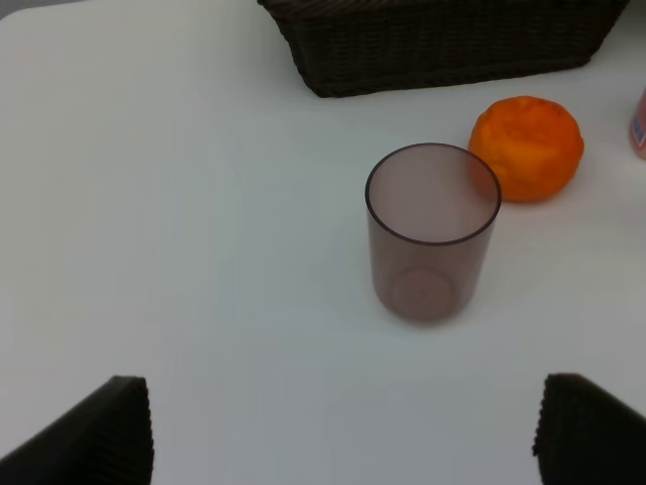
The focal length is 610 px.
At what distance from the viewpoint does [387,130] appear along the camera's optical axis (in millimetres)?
493

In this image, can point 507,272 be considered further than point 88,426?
Yes

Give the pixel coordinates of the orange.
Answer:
(528, 146)

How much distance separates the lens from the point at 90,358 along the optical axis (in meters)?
0.40

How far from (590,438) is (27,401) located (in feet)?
1.21

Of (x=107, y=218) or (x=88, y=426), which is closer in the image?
(x=88, y=426)

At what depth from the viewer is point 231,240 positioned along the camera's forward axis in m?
0.44

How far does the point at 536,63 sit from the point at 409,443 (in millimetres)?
325

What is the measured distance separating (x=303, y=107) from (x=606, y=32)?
244 millimetres

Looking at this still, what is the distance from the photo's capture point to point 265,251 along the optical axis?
43.5 centimetres

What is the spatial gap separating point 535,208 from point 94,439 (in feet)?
1.31

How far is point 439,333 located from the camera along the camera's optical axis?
1.283ft

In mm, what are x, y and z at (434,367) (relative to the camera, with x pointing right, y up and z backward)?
(69, -79, -378)

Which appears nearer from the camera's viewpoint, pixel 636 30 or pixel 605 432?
pixel 605 432

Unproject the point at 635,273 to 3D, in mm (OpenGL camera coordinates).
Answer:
(205, -23, -407)

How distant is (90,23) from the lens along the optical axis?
595 mm

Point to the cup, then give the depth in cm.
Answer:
[433,232], 39.3 cm

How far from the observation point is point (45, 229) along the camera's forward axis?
0.46 metres

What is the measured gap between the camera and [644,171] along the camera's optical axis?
454 millimetres
